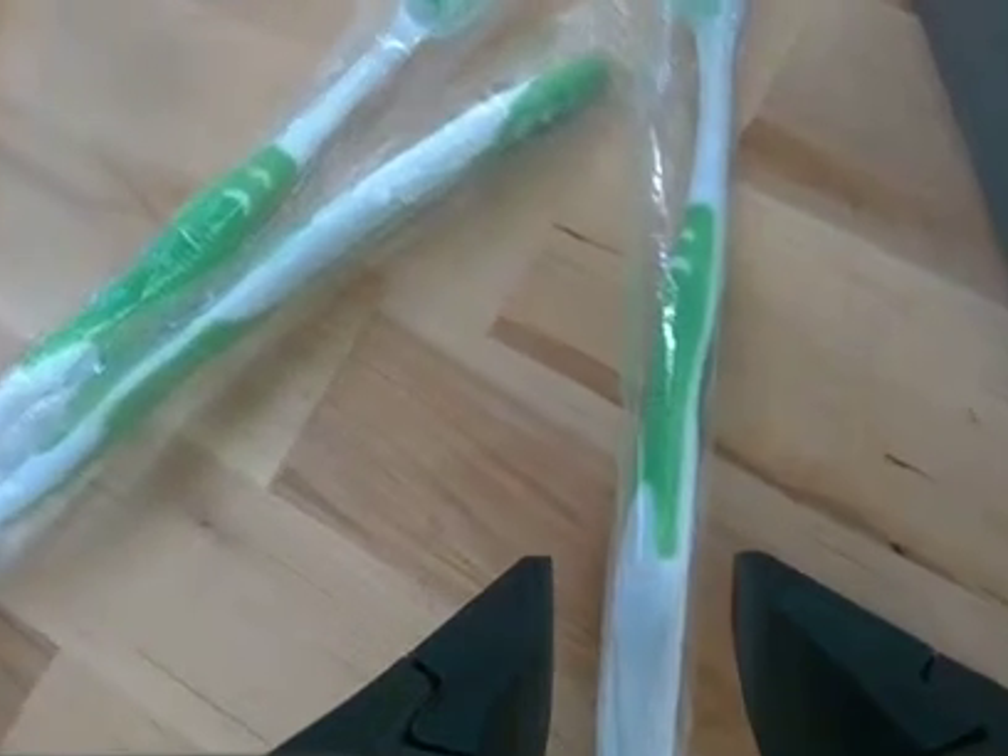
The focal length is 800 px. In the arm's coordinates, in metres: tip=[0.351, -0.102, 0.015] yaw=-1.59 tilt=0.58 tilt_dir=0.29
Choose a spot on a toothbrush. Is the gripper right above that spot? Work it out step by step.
Toothbrush: at (638, 720)
Going straight down, the gripper lands at: (668, 580)
Error right in the picture ≈ -0.006 m
Error up in the picture ≈ -0.021 m
Picture right, in the arm's axes = (cos(yaw), sin(yaw)) = (cos(-1.59), sin(-1.59)) = (-0.019, -1.000)
Picture up, in the arm's axes = (-sin(yaw), cos(yaw)) = (1.000, -0.019)
Move = error right × picture right + error up × picture up = -0.006 × (-0.019, -1.000) + (-0.021) × (1.000, -0.019) = (-0.021, 0.006) m
Target = tip + move = (0.351, -0.102) + (-0.021, 0.006) = (0.330, -0.096) m
Distance to move = √((-0.021)² + 0.006²) = 0.022 m
Lined up (within 0.02 m)? 0.022 ≥ 0.02, so no
